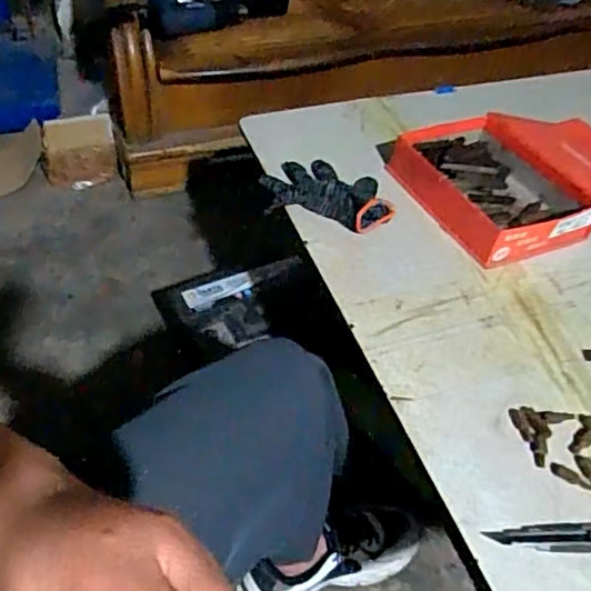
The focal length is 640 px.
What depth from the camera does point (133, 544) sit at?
0.703 feet

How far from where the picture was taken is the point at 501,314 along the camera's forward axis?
0.708m

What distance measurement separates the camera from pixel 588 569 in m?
0.537

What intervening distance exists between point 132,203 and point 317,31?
0.565 m

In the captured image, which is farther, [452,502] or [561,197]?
[561,197]

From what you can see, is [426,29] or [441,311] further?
[426,29]

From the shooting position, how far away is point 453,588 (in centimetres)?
94.2

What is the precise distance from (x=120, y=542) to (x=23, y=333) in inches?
43.00

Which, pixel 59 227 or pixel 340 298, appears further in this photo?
pixel 59 227

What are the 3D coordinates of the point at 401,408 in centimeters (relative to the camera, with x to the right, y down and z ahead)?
(9.5, 10.3, 62.5)

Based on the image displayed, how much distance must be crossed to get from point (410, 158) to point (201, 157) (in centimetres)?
65.4

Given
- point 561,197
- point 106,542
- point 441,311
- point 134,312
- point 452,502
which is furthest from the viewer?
point 134,312

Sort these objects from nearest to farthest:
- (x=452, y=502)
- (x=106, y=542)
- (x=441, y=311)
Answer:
(x=106, y=542)
(x=452, y=502)
(x=441, y=311)

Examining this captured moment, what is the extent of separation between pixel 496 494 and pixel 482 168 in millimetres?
436

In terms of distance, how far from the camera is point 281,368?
577 millimetres

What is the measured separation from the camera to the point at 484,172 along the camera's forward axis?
2.775ft

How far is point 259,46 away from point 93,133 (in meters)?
0.420

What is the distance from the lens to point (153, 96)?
51.11 inches

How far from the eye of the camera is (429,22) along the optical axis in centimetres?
149.9

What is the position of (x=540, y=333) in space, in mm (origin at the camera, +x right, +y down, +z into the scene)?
(245, 37, 698)

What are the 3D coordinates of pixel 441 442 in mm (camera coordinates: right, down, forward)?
(127, 130, 608)

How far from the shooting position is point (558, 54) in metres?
1.522

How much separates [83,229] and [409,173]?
802 mm
